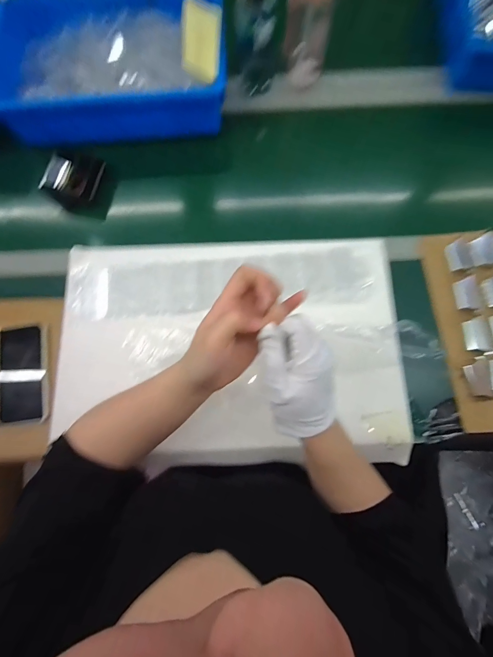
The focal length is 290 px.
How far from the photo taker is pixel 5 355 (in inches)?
18.22

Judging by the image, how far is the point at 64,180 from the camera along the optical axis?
537 millimetres

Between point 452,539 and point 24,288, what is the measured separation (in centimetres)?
98.6

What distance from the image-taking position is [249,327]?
0.837 feet

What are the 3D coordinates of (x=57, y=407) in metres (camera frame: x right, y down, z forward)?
(-0.293, 0.122, 0.454)

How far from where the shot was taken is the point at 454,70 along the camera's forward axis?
0.60 m

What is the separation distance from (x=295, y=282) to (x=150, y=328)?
25.1cm

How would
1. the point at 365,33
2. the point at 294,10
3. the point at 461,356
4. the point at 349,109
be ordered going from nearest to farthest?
1. the point at 461,356
2. the point at 294,10
3. the point at 349,109
4. the point at 365,33

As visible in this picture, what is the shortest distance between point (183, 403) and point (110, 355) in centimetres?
22.9

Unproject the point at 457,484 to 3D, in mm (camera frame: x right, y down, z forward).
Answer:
(448, 330, 623)

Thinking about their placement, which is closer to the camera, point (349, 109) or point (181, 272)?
point (181, 272)

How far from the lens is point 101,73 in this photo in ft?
1.85

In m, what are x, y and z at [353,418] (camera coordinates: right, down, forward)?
(0.164, 0.138, 0.449)

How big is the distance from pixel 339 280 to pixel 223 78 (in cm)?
40.1

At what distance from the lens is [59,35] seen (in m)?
0.58

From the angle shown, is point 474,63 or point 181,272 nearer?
point 181,272

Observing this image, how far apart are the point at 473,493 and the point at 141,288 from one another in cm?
79.6

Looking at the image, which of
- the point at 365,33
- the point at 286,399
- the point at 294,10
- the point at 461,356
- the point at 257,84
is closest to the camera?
the point at 286,399

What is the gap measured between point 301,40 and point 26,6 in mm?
537

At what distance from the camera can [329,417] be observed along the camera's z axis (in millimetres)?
307

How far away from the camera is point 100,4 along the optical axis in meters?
0.57

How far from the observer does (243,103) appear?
0.63m
